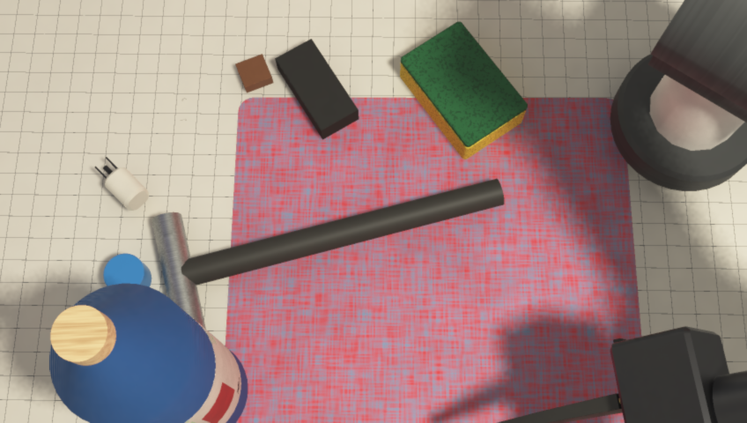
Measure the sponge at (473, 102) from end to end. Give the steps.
True size ≈ 11.1 cm
Opposite edges: (426, 41), (499, 136)
Size in pixels = √((499 - 426)² + (136 - 41)²) = 120 px
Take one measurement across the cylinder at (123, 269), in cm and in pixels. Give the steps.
True size ≈ 3.8 cm
Opposite edges: (104, 269), (149, 270)
Size in pixels = √((149 - 104)² + (270 - 269)²) = 45 px
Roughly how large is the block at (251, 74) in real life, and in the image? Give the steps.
True size ≈ 2.8 cm
Opposite edges: (240, 78), (268, 68)
Size in pixels = √((268 - 240)² + (78 - 68)²) = 30 px
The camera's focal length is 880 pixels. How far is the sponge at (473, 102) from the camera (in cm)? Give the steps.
Depth = focal length · true size / size in pixels = 880 · 11.1 / 120 = 81.4 cm
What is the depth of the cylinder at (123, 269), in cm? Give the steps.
Depth = focal length · true size / size in pixels = 880 · 3.8 / 45 = 74.3 cm
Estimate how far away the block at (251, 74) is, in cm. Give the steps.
Depth = focal length · true size / size in pixels = 880 · 2.8 / 30 = 82.1 cm
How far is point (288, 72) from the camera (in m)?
0.823
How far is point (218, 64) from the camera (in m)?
0.854
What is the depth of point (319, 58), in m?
0.827
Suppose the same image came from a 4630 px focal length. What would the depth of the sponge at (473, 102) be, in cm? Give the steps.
Depth = focal length · true size / size in pixels = 4630 · 11.1 / 120 = 428.3 cm
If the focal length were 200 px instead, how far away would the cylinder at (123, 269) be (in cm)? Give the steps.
Depth = focal length · true size / size in pixels = 200 · 3.8 / 45 = 16.9 cm
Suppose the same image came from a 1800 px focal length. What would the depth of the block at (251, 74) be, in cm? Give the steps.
Depth = focal length · true size / size in pixels = 1800 · 2.8 / 30 = 168.0 cm
